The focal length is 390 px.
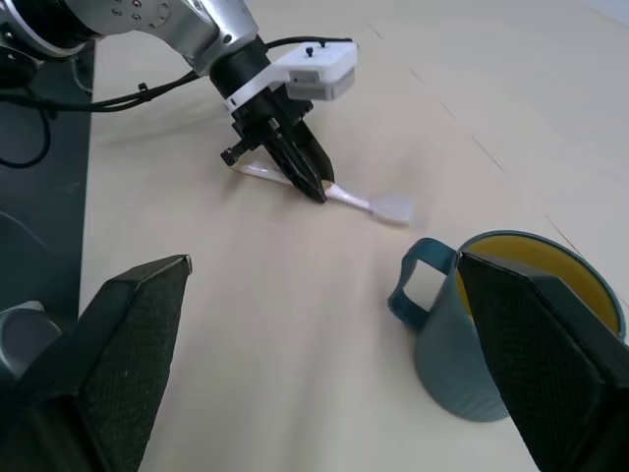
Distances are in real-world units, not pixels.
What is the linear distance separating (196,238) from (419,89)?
0.333m

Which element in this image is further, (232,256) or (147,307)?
(232,256)

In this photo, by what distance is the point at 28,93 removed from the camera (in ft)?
1.123

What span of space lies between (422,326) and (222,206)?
0.636 feet

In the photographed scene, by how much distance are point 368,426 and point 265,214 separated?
0.184 m

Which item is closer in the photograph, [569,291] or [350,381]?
[569,291]

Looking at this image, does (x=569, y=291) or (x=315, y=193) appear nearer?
(x=569, y=291)

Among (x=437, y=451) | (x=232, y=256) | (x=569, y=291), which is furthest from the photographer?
(x=232, y=256)

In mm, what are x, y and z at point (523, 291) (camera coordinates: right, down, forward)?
(41, 11, 73)

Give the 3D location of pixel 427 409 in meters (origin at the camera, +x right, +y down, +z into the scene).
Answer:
(0.072, 0.106, 0.235)

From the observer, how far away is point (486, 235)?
19.5cm

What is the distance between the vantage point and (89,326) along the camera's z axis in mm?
64

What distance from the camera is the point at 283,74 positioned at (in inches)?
10.90

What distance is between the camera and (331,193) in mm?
341

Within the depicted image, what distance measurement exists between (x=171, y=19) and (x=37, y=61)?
4.90 inches

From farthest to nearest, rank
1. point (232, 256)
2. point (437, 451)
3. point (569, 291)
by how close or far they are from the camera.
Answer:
point (232, 256)
point (437, 451)
point (569, 291)

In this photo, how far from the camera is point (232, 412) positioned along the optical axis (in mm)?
232

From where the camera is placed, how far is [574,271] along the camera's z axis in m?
0.191

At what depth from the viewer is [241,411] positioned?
0.764 feet

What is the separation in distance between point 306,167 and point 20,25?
0.753 feet

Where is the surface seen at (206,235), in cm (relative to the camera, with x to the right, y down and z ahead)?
(-8.5, 0.0, 32.0)

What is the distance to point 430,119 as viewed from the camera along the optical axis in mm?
440

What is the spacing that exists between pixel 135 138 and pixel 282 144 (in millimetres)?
176
